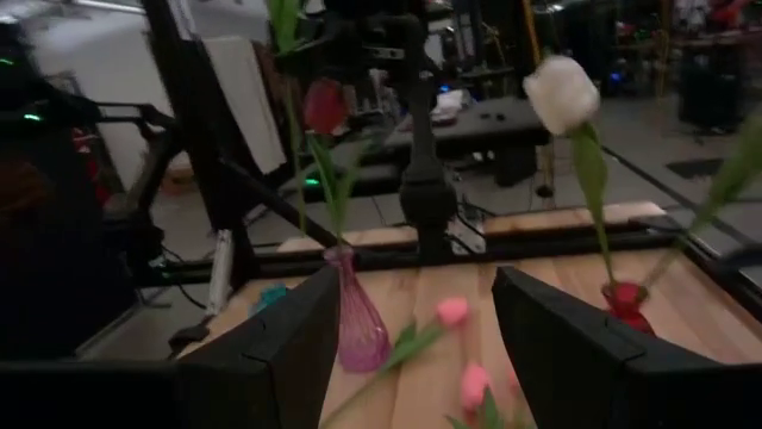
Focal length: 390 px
**In a Cartesian frame with y pointing up over the image, would subtracting the y of the white flower at (562, 91) from the y of the pink flower at (454, 308) give a negative or positive number?
(A) positive (B) negative**
B

**Which of the white flower at (562, 91) or the pink flower at (454, 308) leaves more empty space between itself and the top of the image?
(A) the white flower (B) the pink flower**
B

**Would at least one of these be false in the camera view: 'the pink flower at (454, 308) is right of the gripper', 'the gripper is left of the pink flower at (454, 308)'?
(A) yes (B) no**
B

**If the rule is 'grab the pink flower at (454, 308) unless it is farther from the camera than the white flower at (562, 91)', should the pink flower at (454, 308) be grabbed?
(A) no (B) yes**
A

